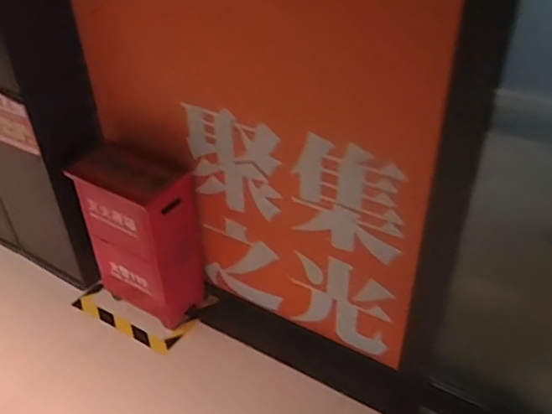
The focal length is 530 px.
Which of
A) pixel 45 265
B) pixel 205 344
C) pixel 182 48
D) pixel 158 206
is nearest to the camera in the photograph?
pixel 182 48

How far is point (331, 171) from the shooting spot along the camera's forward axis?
128.4cm

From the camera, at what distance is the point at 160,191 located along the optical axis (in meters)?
1.492

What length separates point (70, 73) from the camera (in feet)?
5.049

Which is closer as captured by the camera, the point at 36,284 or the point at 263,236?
the point at 263,236

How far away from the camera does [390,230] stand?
128.6 centimetres

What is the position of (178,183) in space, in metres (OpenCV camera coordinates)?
(-0.278, -0.066, 1.521)

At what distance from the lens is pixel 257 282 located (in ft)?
5.383

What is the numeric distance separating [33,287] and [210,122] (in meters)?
1.055

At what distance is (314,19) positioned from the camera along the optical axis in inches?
44.21

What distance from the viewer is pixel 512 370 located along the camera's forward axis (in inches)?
54.72

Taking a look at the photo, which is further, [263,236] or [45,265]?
[45,265]

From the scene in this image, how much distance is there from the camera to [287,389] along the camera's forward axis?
5.146 feet

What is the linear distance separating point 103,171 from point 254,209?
456 millimetres

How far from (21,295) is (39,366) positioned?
1.358 feet

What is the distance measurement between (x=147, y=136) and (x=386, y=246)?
766mm

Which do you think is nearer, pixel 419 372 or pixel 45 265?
pixel 419 372

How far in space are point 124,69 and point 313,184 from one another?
2.055 ft

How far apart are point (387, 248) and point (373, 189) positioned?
16.6cm

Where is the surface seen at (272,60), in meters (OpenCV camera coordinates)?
(-0.009, -0.342, 1.247)

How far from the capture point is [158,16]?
4.385ft

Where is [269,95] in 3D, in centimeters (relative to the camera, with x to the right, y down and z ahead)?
(-1.5, -27.1, 129.5)

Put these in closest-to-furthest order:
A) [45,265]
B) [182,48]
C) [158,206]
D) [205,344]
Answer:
1. [182,48]
2. [158,206]
3. [205,344]
4. [45,265]
